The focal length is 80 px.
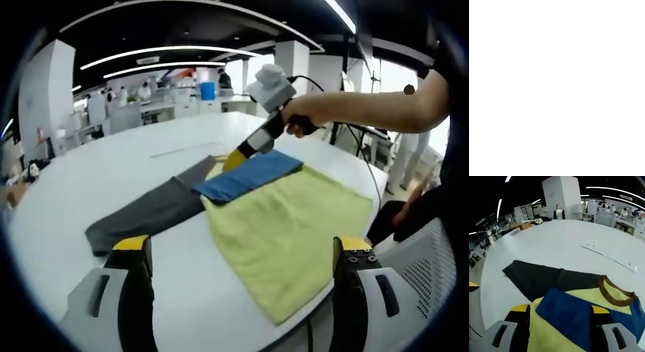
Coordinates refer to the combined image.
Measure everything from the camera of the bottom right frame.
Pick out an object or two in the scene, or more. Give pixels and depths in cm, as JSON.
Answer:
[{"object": "thin white strip", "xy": [609, 256], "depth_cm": 28.3}, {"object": "brown collar", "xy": [616, 295], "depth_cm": 15.5}]

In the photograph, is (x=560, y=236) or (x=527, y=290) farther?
(x=560, y=236)

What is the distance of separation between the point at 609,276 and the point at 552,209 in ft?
9.980

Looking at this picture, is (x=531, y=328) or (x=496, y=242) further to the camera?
(x=496, y=242)

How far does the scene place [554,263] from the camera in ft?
0.981

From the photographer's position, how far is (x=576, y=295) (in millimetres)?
185

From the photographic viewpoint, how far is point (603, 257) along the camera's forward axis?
0.941 feet

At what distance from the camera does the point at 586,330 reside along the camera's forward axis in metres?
0.113

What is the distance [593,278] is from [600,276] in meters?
0.024

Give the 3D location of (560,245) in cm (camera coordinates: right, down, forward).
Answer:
(1.8, -10.1, 40.8)

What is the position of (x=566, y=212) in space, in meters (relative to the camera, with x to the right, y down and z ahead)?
(0.286, -1.728, 2.151)

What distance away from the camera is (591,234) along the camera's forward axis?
0.481 m

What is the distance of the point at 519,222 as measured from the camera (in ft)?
3.043

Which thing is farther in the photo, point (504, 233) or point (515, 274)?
point (504, 233)

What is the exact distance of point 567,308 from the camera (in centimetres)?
16.2

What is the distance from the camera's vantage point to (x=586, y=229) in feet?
1.936

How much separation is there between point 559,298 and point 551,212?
3139 mm

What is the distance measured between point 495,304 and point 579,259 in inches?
14.61
